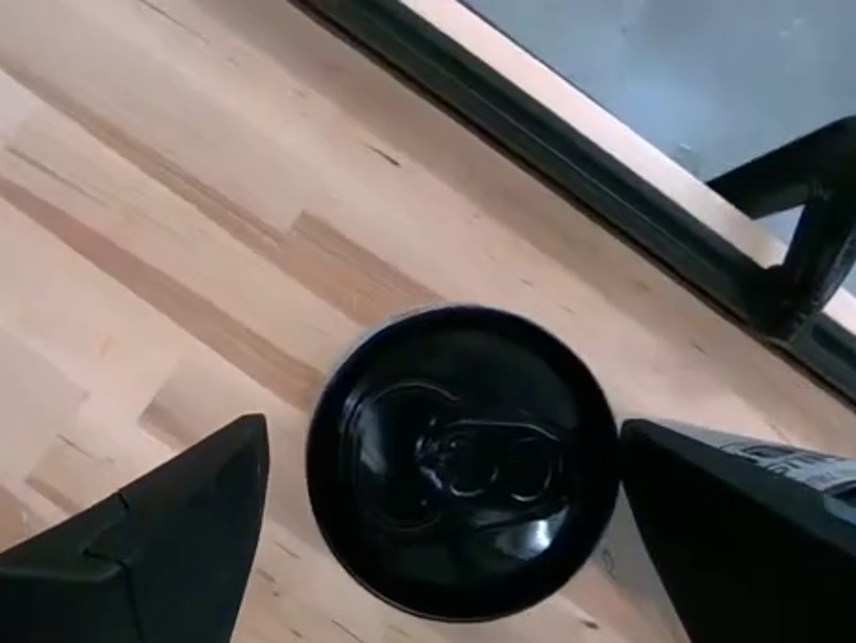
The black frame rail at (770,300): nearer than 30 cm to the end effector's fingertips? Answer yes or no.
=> yes
